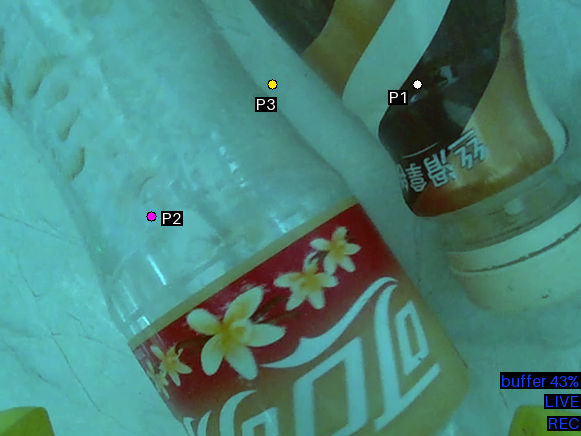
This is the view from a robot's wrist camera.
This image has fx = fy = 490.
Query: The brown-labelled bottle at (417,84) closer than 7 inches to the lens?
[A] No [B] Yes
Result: B
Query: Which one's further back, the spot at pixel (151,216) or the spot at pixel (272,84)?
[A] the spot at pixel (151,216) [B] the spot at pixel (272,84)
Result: B
